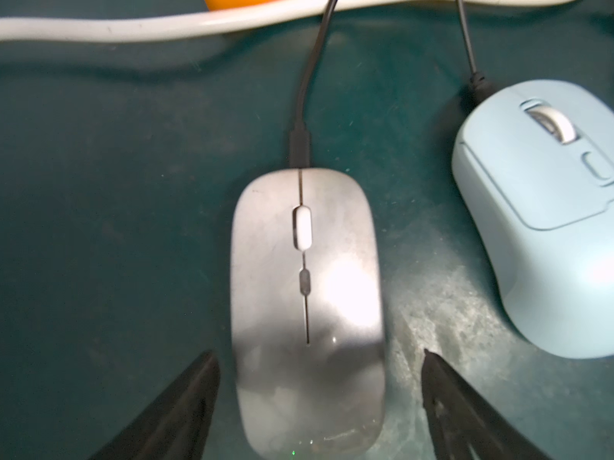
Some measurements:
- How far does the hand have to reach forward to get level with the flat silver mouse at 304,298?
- 0.8 cm
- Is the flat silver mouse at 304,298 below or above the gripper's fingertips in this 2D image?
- Above
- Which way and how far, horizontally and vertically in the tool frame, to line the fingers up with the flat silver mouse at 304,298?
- Left 0.5 cm, then up 2.5 cm
